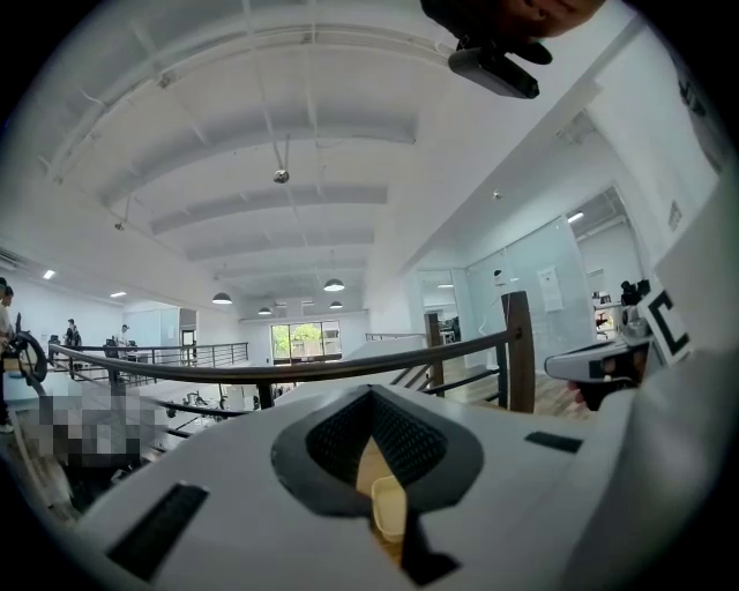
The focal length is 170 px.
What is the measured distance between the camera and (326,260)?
5.85m

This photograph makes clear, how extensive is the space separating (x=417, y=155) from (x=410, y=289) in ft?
8.80

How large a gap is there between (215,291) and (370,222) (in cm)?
600.2

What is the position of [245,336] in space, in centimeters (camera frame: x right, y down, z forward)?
(-461.8, 137.8, 566.1)

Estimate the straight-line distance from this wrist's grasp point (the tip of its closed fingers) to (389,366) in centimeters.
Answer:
76.0

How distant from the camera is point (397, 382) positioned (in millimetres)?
2372

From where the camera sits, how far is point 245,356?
18.128 feet

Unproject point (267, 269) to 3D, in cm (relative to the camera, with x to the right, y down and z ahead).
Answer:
(-346.1, -102.9, 541.0)

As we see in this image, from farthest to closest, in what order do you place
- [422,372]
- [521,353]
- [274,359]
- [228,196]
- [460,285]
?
[274,359], [460,285], [228,196], [422,372], [521,353]

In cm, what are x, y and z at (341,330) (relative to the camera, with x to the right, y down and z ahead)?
(-101.3, 113.2, 623.7)

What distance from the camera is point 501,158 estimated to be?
91.5cm

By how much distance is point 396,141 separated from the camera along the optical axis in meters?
2.06

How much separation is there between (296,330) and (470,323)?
218.81 inches

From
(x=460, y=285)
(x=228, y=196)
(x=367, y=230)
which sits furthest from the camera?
(x=367, y=230)

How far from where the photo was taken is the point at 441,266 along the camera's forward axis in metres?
4.40

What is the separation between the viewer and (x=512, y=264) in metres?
2.98

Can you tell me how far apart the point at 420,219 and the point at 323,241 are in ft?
10.87

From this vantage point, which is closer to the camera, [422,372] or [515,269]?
[422,372]

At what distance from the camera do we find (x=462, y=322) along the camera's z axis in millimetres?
4005

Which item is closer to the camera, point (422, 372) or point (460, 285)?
point (422, 372)

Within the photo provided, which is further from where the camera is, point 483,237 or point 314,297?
point 314,297

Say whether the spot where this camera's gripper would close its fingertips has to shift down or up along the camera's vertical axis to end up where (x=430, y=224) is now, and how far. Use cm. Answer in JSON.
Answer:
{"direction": "up", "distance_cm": 105.2}

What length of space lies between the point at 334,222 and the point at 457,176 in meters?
3.52

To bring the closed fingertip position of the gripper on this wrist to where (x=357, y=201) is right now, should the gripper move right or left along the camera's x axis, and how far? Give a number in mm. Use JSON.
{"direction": "left", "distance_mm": 269}

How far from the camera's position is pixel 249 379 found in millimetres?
691

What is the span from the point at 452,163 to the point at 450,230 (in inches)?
31.72

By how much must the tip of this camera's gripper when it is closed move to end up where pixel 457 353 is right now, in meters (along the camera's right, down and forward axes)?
(0.490, 0.251, 0.786)
